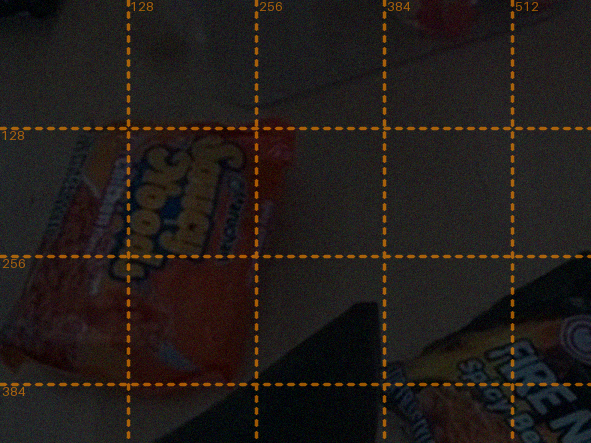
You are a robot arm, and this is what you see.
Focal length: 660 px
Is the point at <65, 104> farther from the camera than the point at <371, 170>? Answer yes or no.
yes
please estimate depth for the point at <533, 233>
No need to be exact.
312 millimetres
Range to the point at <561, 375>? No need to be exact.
250 millimetres
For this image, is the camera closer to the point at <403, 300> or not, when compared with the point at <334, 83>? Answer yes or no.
yes
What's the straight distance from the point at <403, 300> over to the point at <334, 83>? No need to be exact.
145 millimetres
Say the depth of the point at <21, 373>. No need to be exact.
349 millimetres
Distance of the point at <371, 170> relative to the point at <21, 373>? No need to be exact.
198 millimetres
